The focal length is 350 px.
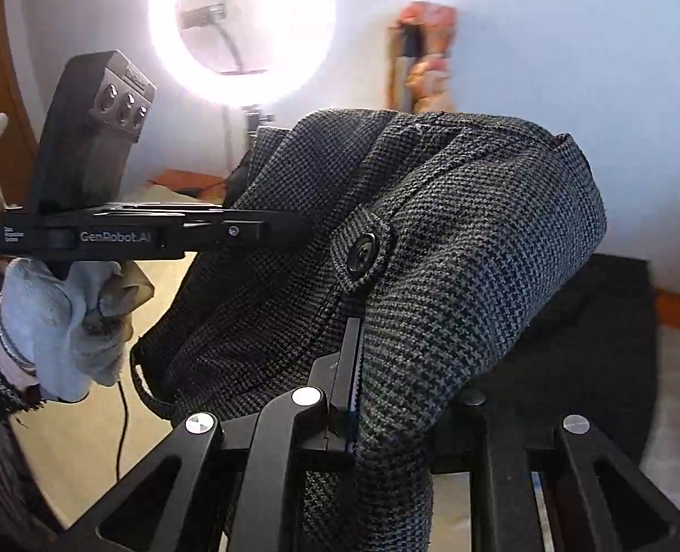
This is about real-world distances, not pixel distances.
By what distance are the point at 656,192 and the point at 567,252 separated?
0.391 metres

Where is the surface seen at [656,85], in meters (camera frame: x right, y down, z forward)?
(0.335, -0.198, 0.210)

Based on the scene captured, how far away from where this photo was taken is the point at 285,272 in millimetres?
165

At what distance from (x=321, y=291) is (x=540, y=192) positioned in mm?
96

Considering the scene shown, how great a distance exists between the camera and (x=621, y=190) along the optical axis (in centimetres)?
31.7

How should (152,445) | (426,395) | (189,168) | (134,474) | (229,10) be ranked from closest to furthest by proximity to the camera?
(134,474) → (426,395) → (152,445) → (229,10) → (189,168)

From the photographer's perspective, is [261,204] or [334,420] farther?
[261,204]

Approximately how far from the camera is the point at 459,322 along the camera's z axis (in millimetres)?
79

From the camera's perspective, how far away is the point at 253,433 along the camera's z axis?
0.070 metres

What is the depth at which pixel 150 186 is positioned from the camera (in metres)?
0.731

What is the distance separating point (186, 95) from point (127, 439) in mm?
610

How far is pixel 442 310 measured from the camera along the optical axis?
0.080 m

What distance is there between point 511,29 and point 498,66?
0.158ft

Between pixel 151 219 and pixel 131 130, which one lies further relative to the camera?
pixel 131 130

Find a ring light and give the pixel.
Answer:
(243, 21)

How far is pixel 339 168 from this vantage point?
16.3cm

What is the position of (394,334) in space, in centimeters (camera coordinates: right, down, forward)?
(1.3, 1.5, 8.5)

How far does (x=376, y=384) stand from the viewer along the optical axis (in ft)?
0.265
